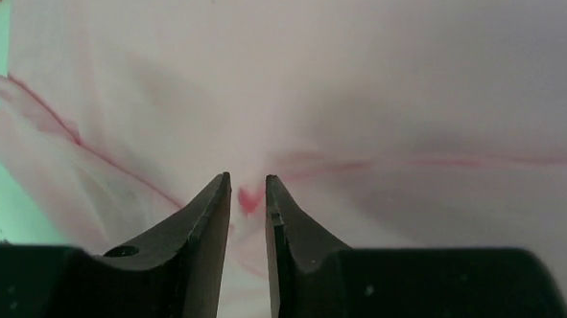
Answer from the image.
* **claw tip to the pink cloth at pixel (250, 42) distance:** 3.4 inches
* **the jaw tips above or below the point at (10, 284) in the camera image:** above
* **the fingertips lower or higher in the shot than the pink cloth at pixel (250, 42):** lower
